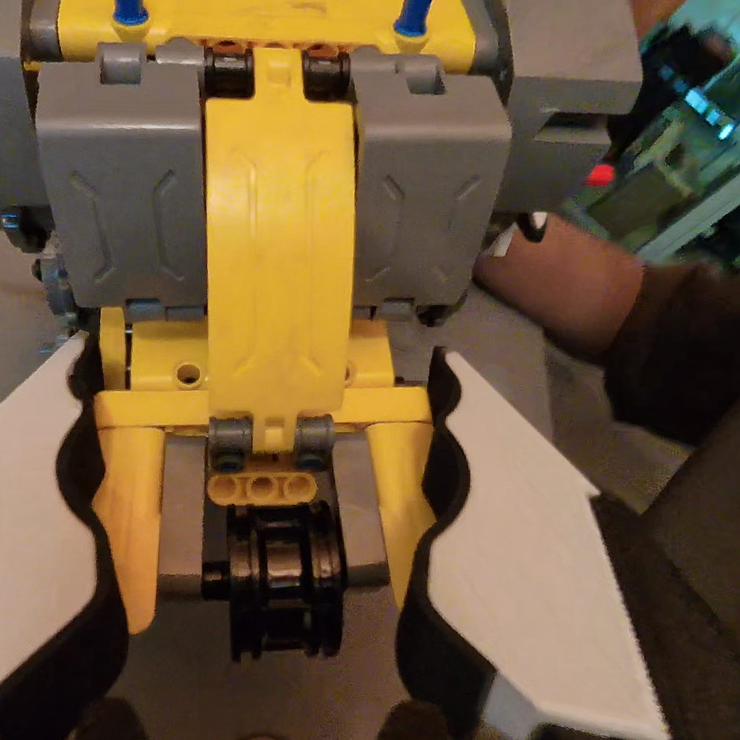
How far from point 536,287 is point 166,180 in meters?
0.392

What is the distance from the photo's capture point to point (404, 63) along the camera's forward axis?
10.7 cm

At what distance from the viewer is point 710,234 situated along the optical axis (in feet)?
15.394

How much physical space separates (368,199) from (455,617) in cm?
6.7

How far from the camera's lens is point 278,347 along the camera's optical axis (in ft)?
0.334

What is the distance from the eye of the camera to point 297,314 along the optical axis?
0.100 meters

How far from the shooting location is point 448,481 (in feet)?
0.340

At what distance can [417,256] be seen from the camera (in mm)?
114

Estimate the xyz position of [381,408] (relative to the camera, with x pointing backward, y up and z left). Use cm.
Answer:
(-12.3, -0.8, -0.1)

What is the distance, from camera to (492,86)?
0.108 metres

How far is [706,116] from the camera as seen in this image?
5.001 metres

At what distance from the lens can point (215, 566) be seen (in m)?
0.106

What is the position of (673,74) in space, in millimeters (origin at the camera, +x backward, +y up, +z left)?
(-4307, 1878, -1875)

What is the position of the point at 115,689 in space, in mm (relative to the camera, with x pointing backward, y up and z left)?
(-140, -83, 66)
